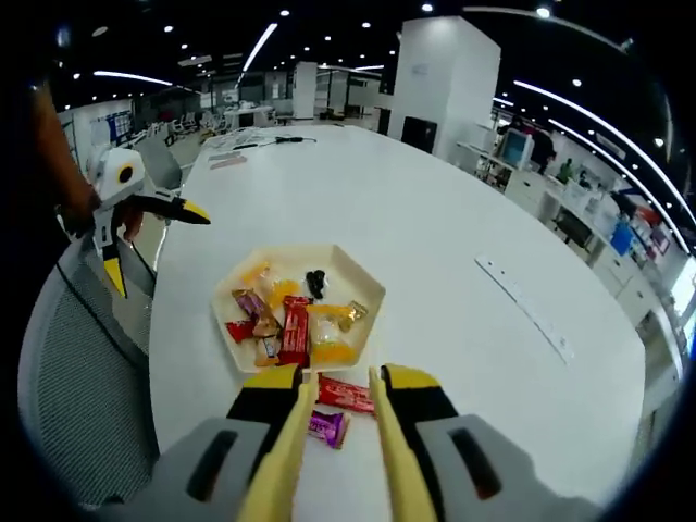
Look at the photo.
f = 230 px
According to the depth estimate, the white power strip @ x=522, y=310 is 31.8 cm from the camera.
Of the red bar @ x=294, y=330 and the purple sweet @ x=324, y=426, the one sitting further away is the red bar.
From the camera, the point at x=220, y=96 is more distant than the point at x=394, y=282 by 381.5 cm.
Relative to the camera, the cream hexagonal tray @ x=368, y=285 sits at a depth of 30.4 cm.
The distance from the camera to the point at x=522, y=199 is 160.6 cm.
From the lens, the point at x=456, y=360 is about 25.0 cm away.
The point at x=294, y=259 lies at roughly 34.4 cm from the camera.
